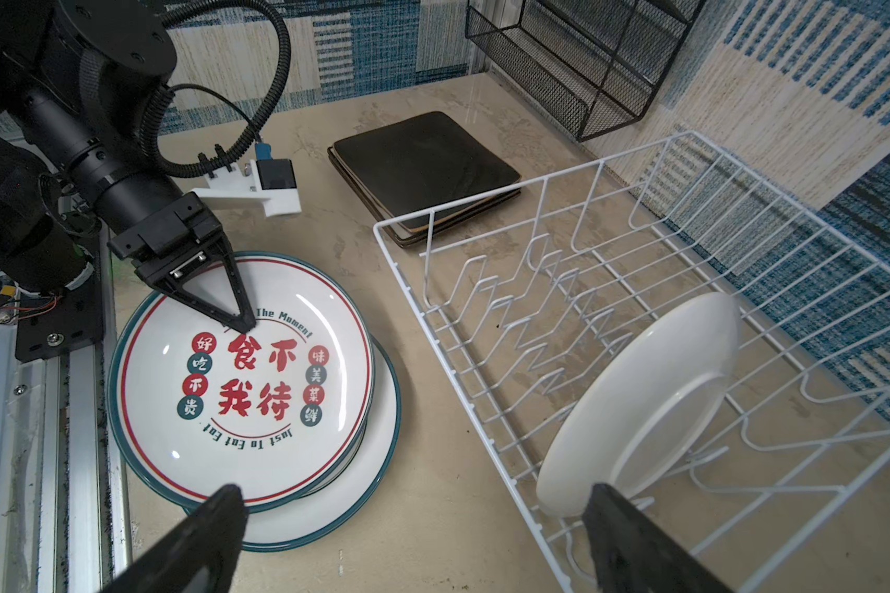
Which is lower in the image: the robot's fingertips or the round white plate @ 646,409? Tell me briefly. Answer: The robot's fingertips are lower in the image.
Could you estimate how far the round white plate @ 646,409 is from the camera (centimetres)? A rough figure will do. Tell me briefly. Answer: Approximately 21 cm.
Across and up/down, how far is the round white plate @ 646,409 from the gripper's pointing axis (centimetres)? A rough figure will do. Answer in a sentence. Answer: Go 14 cm right and 6 cm down.
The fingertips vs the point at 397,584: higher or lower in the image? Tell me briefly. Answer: The fingertips are higher in the image.
